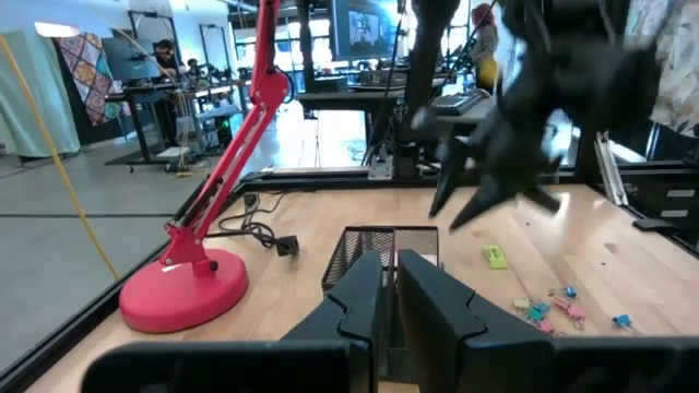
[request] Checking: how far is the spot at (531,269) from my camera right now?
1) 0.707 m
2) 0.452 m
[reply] 2
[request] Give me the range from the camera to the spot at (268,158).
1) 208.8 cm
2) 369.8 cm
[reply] 2
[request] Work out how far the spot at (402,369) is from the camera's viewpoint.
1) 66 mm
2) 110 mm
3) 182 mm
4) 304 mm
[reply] 4
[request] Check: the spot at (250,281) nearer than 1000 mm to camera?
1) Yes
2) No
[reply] 1
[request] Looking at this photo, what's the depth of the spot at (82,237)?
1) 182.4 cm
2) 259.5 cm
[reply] 2
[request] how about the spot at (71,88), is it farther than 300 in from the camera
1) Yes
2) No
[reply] 2
